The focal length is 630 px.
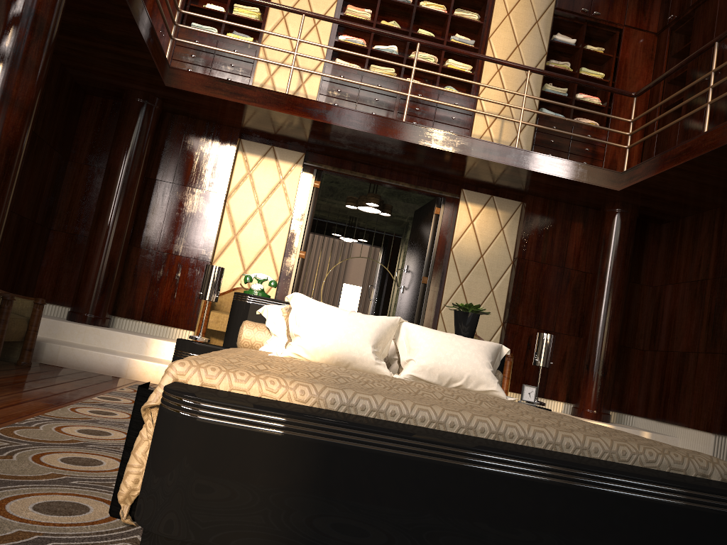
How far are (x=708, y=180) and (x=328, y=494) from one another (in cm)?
450

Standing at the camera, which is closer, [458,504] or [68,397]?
[458,504]

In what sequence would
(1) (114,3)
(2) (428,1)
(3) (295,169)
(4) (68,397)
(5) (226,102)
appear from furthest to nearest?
(2) (428,1) > (3) (295,169) > (5) (226,102) > (1) (114,3) > (4) (68,397)

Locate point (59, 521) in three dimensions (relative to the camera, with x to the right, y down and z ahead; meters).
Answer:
(-0.64, 0.52, 1.32)

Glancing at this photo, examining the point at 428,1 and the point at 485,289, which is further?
the point at 428,1

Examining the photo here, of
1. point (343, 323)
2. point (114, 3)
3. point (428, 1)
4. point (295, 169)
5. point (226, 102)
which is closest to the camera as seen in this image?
point (343, 323)

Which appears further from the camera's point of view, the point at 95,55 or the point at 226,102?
the point at 226,102

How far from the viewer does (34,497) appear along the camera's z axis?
1.44 meters

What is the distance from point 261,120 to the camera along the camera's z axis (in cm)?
526

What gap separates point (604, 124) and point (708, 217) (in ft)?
4.88

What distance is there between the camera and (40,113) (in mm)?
4670

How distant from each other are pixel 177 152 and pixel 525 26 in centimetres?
353

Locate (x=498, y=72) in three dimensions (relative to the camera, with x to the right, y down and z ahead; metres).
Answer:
(1.30, -1.93, 6.07)

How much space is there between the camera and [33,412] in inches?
96.8

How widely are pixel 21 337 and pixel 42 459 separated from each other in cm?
235

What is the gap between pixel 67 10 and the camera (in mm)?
3935

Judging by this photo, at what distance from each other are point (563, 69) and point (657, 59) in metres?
0.94

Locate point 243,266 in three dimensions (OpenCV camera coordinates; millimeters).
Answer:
(-1066, -53, 5579)

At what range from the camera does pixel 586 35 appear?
21.6ft

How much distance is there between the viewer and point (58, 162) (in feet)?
17.0

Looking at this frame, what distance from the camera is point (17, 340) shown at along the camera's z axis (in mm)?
3783

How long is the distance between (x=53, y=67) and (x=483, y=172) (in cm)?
353

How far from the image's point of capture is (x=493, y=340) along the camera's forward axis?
5.79 m
